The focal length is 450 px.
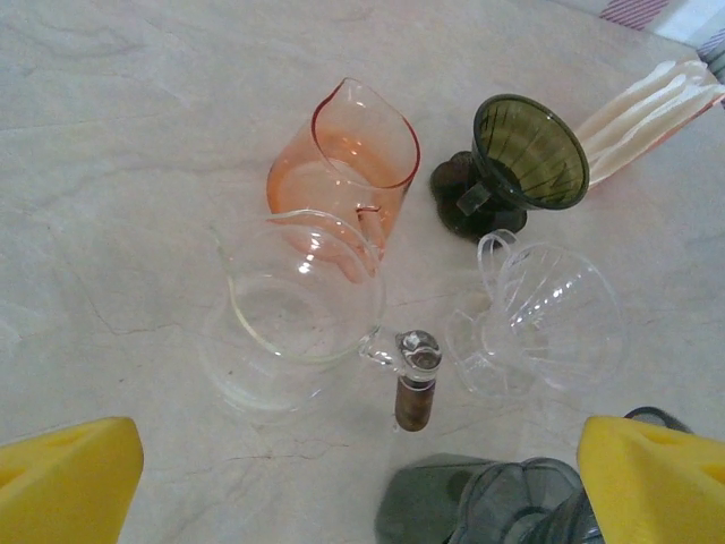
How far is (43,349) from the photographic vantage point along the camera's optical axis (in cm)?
25.3

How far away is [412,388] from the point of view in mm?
230

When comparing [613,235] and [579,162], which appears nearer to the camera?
[579,162]

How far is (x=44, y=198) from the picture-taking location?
0.934 ft

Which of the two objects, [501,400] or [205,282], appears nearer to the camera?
[205,282]

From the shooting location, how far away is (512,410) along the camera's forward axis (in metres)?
0.342

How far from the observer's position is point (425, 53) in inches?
18.56

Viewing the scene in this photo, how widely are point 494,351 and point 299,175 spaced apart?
0.679ft

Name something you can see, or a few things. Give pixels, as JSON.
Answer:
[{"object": "clear dripper", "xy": [549, 319]}, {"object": "clear glass jug", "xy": [300, 299]}]

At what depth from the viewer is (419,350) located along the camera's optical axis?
21.6 centimetres

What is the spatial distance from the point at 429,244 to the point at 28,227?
0.285m

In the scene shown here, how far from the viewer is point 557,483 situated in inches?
8.53

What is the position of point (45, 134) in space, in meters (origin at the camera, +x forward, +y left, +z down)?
(0.301, 0.212, -0.095)

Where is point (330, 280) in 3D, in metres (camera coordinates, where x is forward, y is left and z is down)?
(0.332, 0.019, 0.005)

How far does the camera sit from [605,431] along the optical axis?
84mm

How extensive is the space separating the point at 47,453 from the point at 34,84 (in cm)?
33.9

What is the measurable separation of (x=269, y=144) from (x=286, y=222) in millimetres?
73

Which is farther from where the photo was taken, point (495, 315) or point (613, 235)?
point (613, 235)
